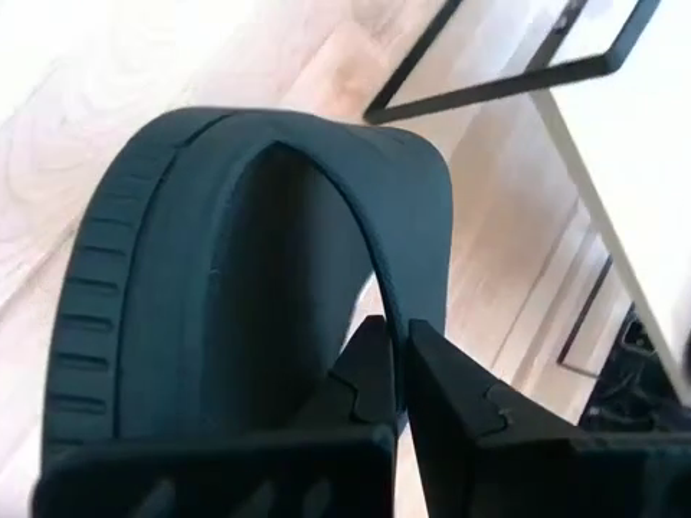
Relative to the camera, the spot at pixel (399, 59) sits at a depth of 13.5 in.
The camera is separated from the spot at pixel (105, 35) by 9.2 in.
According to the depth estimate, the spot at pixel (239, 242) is 4.3 in from the camera.
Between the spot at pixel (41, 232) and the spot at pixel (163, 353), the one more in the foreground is the spot at pixel (163, 353).
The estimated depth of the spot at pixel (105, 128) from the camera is 9.5 in.
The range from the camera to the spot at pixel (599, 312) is 23.3 in.
